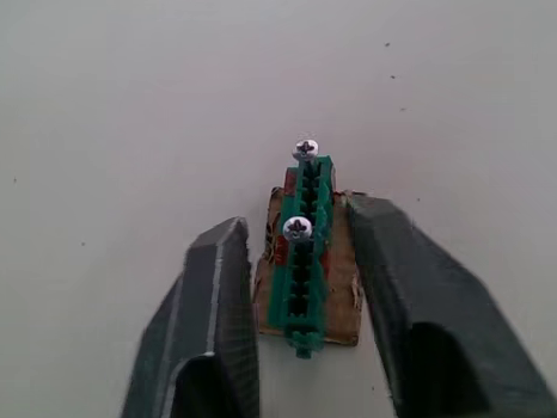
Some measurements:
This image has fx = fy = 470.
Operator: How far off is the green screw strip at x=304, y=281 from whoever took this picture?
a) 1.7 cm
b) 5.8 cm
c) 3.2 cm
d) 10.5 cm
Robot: d
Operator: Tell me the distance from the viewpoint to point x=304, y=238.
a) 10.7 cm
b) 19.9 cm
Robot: a
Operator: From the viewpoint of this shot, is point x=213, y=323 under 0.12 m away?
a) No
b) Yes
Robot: b
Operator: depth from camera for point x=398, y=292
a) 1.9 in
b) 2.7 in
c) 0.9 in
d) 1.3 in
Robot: b
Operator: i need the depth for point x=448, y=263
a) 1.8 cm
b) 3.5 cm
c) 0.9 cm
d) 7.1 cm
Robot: d
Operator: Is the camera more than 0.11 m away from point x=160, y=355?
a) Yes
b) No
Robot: b
